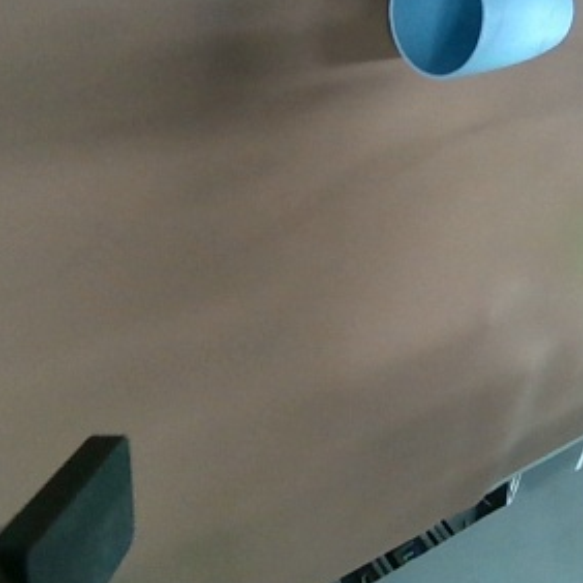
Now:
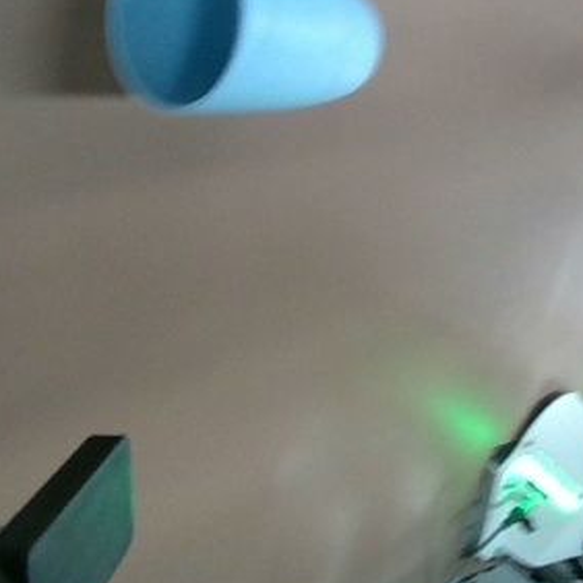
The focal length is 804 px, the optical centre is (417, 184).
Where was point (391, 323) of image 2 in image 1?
[582, 204]
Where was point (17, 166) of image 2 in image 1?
[332, 104]
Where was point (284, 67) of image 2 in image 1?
[509, 39]
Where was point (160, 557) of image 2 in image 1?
[407, 362]
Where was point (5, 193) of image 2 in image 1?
[324, 121]
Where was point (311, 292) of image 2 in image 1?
[519, 180]
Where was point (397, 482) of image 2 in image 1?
out of view
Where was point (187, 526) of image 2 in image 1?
[426, 343]
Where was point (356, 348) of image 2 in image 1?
[553, 222]
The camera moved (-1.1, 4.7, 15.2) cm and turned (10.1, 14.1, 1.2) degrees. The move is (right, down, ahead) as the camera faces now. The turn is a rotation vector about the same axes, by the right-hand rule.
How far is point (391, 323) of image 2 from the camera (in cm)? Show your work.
Match in image 1: (582, 204)
Lens distortion: small
With the camera's turn undone = (582, 204) rotated by (-10.1, -14.1, -1.2) degrees = (384, 345)
Shift in y = 345 - 323 = 22 px
Pixels from centre = 345 - 184 = 161 px
Depth = (focal length * move down - pixels from centre * move ahead) / shift = (804 * 4.7 - 161 * 15.2) / 22 = (3778.8 - 2447.2) / 22 = 1331.6 / 22 = 60.5 cm
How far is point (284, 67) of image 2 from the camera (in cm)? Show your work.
Match in image 1: (509, 39)
Lens distortion: small
With the camera's turn undone = (509, 39) rotated by (-10.1, -14.1, -1.2) degrees = (308, 183)
Shift in y = 183 - 67 = 116 px
Pixels from centre = 183 - 184 = -1 px
Depth = (focal length * move down - pixels from centre * move ahead) / shift = (804 * 4.7 - (-1) * 15.2) / 116 = (3778.8 - (-15.2)) / 116 = 3794 / 116 = 32.7 cm
